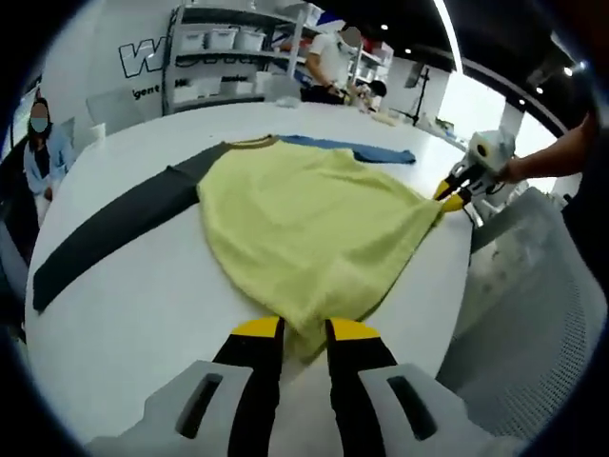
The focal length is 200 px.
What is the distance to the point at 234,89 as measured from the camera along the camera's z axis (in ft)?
6.047

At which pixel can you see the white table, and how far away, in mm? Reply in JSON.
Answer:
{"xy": [143, 305], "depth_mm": 119}

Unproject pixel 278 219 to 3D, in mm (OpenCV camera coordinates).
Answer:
(-34, -10, 224)

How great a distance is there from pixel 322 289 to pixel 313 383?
0.227ft

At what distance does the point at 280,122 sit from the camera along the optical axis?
622 millimetres

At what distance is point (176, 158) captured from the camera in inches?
12.69

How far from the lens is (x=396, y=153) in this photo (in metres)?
0.544

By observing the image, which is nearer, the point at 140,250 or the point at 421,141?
the point at 140,250

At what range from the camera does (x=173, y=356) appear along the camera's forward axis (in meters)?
0.099

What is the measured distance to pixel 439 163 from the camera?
0.639 m

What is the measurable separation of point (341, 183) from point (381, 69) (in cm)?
503.2

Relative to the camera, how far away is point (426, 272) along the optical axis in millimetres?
203

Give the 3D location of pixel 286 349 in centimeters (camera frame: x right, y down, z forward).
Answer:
(-1.5, 8.6, 12.5)

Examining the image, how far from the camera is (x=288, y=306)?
0.132 metres

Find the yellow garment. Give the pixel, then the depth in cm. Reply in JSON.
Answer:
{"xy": [314, 238], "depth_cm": 21.0}

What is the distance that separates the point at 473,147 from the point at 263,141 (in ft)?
1.402

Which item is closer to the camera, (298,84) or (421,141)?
(421,141)

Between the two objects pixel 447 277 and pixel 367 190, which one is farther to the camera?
pixel 367 190

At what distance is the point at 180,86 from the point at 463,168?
278.5cm
